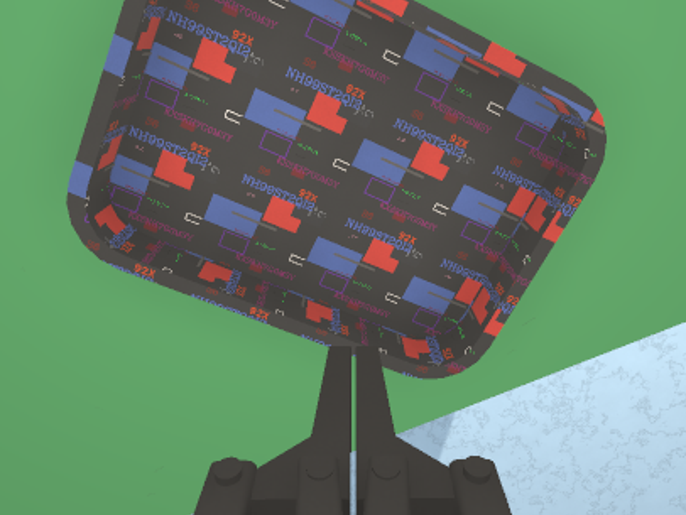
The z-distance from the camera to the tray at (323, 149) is 22.5 cm.
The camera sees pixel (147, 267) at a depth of 22.1 cm.
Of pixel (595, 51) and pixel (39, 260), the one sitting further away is pixel (39, 260).
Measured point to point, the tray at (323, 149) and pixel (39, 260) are 14.5 cm apart.
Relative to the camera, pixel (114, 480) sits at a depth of 30.5 cm.
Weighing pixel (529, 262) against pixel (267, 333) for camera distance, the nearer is pixel (529, 262).
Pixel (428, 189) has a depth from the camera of 23.4 cm.
